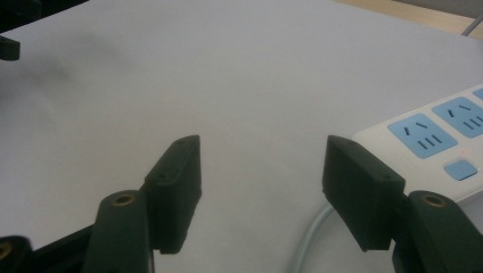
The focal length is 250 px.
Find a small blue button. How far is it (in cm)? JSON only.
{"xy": [459, 170], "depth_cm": 16.0}
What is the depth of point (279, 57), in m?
0.30
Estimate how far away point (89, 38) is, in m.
0.37
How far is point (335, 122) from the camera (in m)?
0.23
